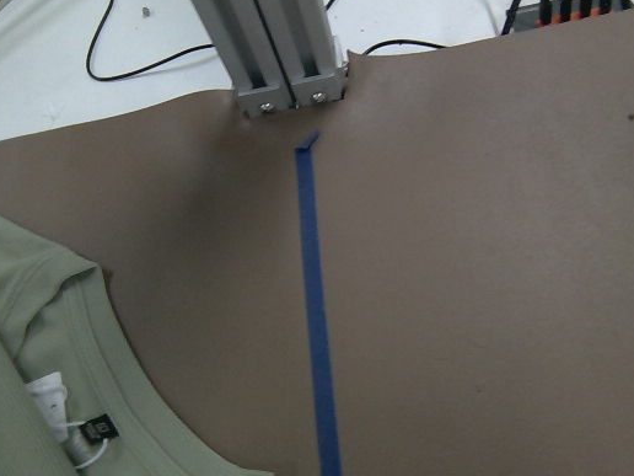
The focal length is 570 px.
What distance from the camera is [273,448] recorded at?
0.890 feet

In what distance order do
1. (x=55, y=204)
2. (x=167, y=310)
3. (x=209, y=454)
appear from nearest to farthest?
(x=209, y=454)
(x=167, y=310)
(x=55, y=204)

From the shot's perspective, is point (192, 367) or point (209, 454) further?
point (192, 367)

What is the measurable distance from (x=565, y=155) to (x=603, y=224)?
0.150 ft

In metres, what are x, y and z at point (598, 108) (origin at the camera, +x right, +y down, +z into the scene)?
(0.160, -0.073, 0.318)

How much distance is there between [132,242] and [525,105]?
0.25 metres

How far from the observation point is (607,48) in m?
0.34

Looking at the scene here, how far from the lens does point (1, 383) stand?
32.0 centimetres

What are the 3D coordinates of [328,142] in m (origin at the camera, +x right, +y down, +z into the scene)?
(0.007, -0.058, 0.348)

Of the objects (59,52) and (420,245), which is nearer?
(420,245)

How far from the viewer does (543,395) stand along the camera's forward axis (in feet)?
0.84

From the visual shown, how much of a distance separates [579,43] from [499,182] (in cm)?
10.9

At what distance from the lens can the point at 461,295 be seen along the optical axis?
0.29 m

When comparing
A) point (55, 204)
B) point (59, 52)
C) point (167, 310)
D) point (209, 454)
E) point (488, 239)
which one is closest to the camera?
point (209, 454)

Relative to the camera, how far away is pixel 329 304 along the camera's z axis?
29.9cm

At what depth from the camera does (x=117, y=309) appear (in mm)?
327

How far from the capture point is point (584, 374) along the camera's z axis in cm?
25.5

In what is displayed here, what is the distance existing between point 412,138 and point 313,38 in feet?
0.26

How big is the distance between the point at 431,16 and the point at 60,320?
40.3 centimetres

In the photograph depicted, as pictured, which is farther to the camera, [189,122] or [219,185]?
[189,122]

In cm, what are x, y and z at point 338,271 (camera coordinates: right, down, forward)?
(1.2, 1.8, 30.7)

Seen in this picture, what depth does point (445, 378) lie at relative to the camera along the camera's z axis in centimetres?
26.8

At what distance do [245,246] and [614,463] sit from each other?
0.698 ft
